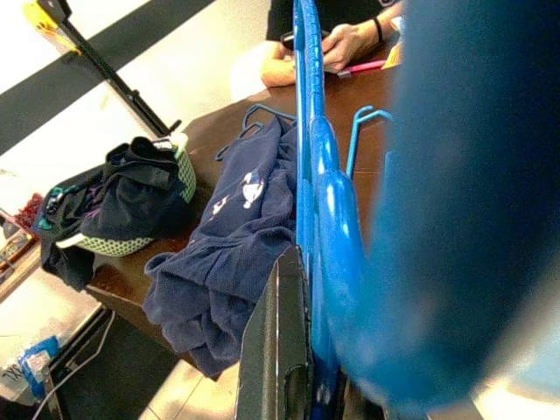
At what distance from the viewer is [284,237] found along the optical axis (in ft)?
1.12

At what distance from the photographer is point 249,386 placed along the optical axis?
0.06m

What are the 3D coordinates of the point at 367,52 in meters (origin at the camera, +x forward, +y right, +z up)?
(0.666, 0.160, 0.277)

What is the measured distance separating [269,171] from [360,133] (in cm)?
12.9

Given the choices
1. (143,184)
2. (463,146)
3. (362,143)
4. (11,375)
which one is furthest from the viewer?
(11,375)

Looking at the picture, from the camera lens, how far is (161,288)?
0.33 m

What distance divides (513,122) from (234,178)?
0.45 m

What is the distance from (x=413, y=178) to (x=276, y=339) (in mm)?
40

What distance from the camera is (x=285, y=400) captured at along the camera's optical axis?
5.9 centimetres

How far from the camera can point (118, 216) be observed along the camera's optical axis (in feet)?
1.72

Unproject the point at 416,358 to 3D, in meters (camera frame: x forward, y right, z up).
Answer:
(0.046, 0.017, -0.021)

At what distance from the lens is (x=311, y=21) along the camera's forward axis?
0.13 m

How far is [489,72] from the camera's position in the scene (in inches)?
1.52

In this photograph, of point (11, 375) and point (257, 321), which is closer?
point (257, 321)

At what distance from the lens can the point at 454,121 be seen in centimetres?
4.0

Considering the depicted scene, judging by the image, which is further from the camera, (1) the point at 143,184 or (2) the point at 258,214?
(1) the point at 143,184

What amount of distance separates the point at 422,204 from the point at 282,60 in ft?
2.74

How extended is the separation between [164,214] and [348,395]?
1.810 ft

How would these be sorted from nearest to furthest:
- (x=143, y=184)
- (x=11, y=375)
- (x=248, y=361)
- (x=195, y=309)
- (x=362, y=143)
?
(x=248, y=361)
(x=195, y=309)
(x=362, y=143)
(x=143, y=184)
(x=11, y=375)

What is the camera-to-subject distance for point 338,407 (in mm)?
65

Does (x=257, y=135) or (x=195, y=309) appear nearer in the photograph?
(x=195, y=309)

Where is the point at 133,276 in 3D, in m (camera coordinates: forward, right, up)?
(0.548, -0.232, -0.120)
